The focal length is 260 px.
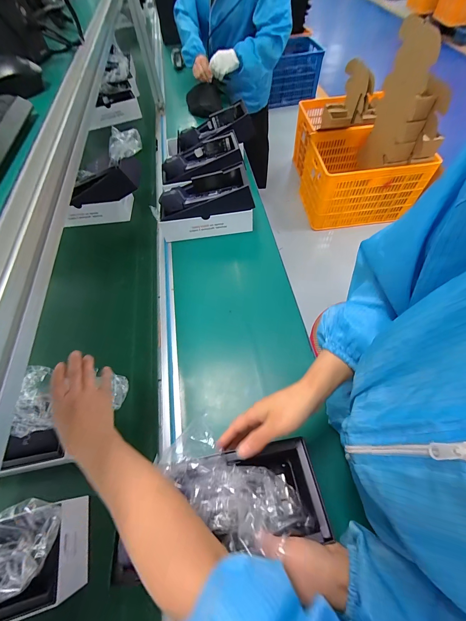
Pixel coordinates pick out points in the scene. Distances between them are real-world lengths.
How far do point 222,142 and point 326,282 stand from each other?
1.295 meters

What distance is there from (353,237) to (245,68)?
3.678 ft

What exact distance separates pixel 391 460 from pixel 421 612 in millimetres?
119

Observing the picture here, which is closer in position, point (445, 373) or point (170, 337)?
point (445, 373)

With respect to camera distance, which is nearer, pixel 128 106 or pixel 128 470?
pixel 128 470

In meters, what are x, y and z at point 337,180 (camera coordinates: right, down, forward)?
(0.578, -0.723, 1.422)

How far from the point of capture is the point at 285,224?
215.5 cm

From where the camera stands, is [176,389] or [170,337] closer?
[176,389]

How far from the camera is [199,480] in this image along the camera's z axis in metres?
0.331

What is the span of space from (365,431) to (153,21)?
279.7 centimetres

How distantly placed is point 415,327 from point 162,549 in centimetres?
29.2

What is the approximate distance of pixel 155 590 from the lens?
0.218 metres

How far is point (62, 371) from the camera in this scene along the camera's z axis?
0.392m

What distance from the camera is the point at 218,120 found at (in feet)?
2.834

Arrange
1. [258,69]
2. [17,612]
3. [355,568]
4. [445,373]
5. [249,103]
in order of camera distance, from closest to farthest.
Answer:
[445,373]
[355,568]
[17,612]
[258,69]
[249,103]

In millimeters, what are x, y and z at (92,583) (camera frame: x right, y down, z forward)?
(-260, 504, 474)

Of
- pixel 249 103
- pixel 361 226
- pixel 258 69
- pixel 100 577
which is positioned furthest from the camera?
pixel 361 226

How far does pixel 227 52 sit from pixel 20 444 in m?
1.353

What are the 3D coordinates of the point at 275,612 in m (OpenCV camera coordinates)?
(0.031, 0.220, 0.186)

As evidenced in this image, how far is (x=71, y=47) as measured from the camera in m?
0.403

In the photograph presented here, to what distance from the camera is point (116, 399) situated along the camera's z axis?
505 millimetres

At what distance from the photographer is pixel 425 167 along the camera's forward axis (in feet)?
4.712

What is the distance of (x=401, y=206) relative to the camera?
1.646m
